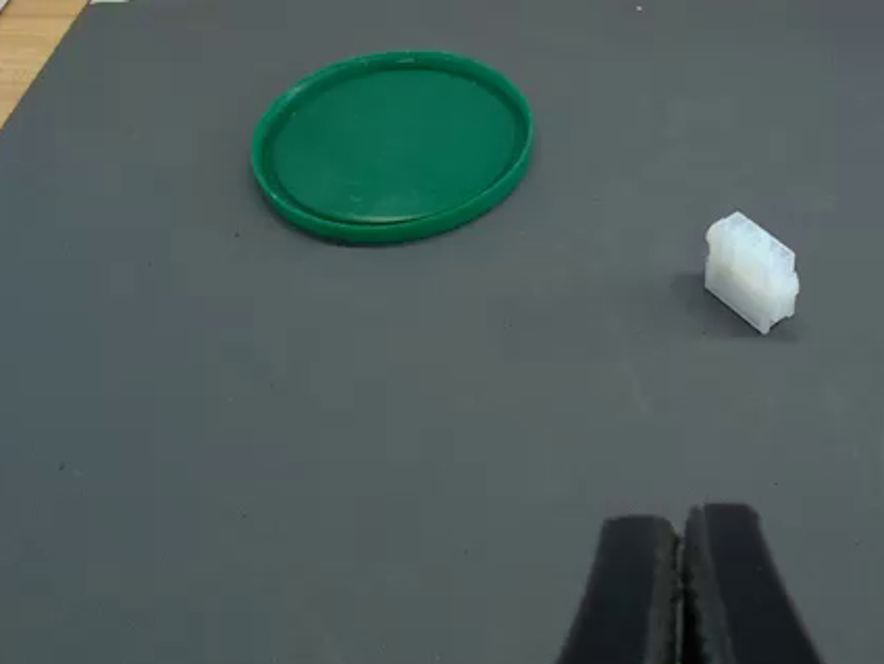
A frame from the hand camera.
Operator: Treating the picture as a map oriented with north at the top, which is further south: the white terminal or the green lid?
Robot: The white terminal.
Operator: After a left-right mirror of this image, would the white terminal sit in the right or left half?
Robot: Left.
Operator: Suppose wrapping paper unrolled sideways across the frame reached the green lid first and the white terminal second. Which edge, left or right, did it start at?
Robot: Left.
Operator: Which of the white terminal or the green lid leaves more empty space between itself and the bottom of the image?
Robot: The green lid.
